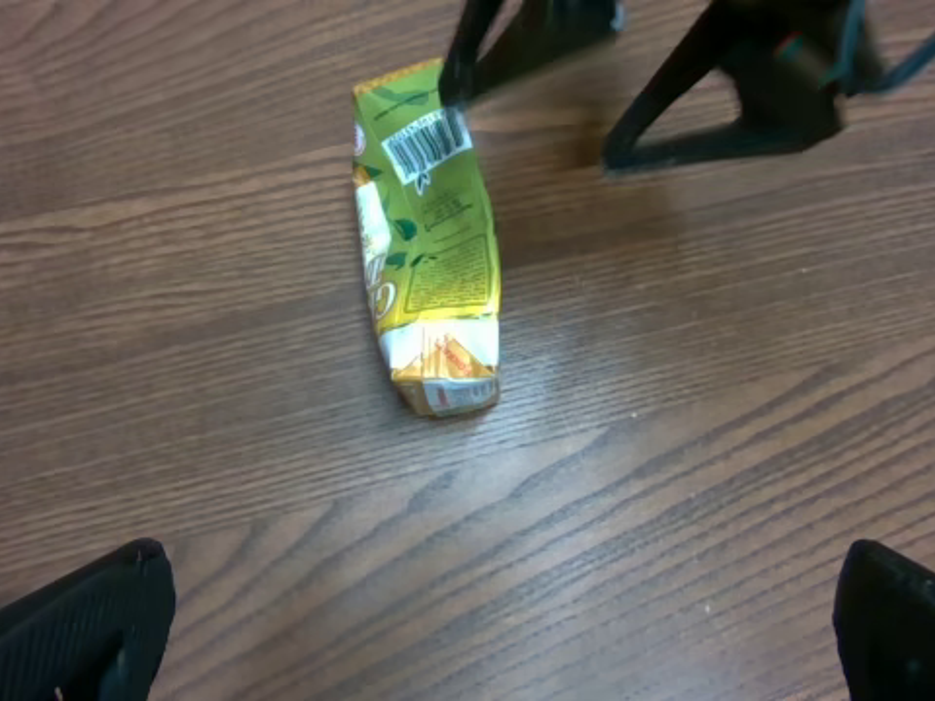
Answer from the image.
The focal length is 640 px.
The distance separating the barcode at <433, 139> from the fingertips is 185 millimetres.
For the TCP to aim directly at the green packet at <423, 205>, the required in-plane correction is 26 millimetres to the left and 17 millimetres up.
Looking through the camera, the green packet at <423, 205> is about 239 millimetres away.
